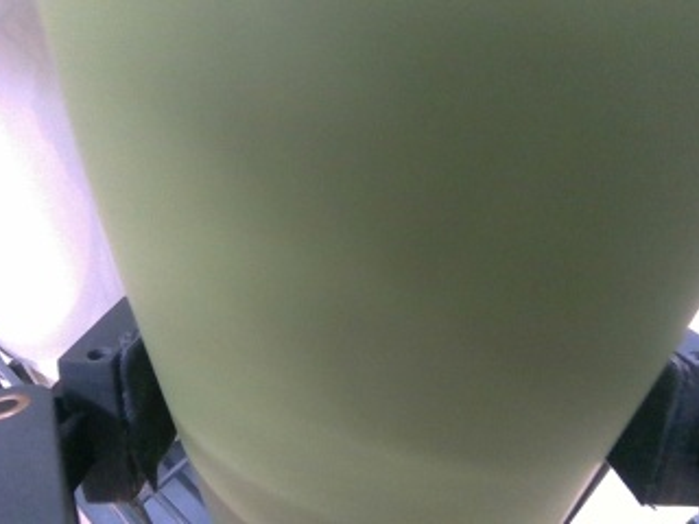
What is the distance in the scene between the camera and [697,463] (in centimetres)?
7.2

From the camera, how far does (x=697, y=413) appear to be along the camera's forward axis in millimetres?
69

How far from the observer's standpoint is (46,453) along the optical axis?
54 mm

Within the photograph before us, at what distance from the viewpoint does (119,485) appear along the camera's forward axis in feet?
0.23

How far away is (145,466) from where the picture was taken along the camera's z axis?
0.07 meters

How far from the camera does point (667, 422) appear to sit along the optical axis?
70 millimetres

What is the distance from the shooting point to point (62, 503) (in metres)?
0.05

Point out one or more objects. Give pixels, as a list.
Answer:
- bottle (411, 249)

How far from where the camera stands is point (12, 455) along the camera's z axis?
5.3cm
